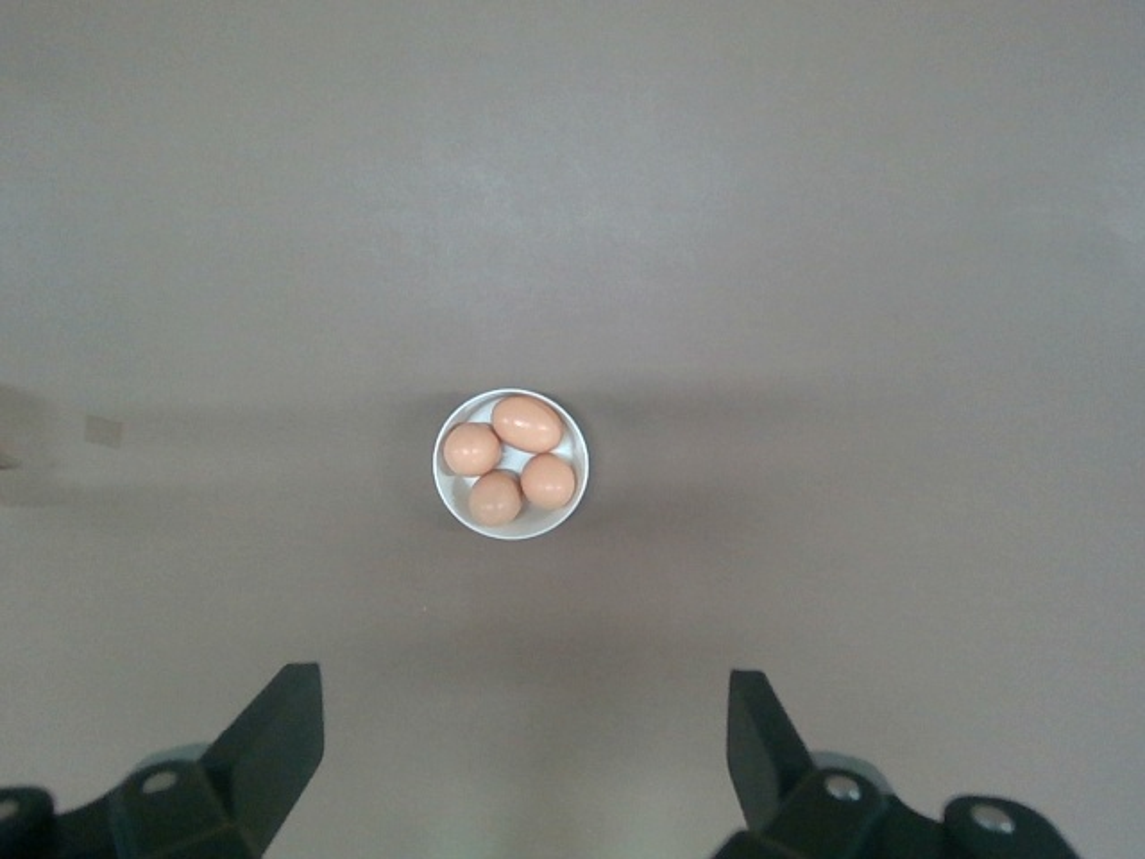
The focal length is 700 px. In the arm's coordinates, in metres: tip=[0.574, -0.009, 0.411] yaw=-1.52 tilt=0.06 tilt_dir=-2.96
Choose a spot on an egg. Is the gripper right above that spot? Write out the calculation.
Egg: pixel (526, 421)
Where the gripper would land: (554, 424)
Gap right in the image ~ -0.021 m
Gap up in the image ~ 0.003 m
Image right, in the arm's axes = (cos(yaw), sin(yaw)) = (cos(-1.52), sin(-1.52)) = (0.051, -0.999)
Image up, in the arm's axes = (-sin(yaw), cos(yaw)) = (0.999, 0.051)
Move = gap right * image right + gap up * image up = -0.021 * (0.051, -0.999) + 0.003 * (0.999, 0.051) = (0.002, 0.021) m
New position = tip + move = (0.574, -0.009) + (0.002, 0.021) = (0.576, 0.012) m
Distance to move = sqrt(0.002**2 + 0.021**2) = 0.021 m
Lined up (within 0.02 m)? 0.021 >= 0.02, so no
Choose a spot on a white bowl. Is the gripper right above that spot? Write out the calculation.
White bowl: pixel (534, 519)
Where the gripper would land: (554, 424)
Gap right in the image ~ -0.018 m
Gap up in the image ~ -0.078 m
Image right, in the arm's axes = (cos(yaw), sin(yaw)) = (cos(-1.52), sin(-1.52)) = (0.051, -0.999)
Image up, in the arm's axes = (-sin(yaw), cos(yaw)) = (0.999, 0.051)
Move = gap right * image right + gap up * image up = -0.018 * (0.051, -0.999) + (-0.078) * (0.999, 0.051) = (-0.079, 0.014) m
New position = tip + move = (0.574, -0.009) + (-0.079, 0.014) = (0.495, 0.005) m
Distance to move = sqrt((-0.079)**2 + 0.014**2) = 0.080 m
Lined up (within 0.02 m)? 0.080 >= 0.02, so no
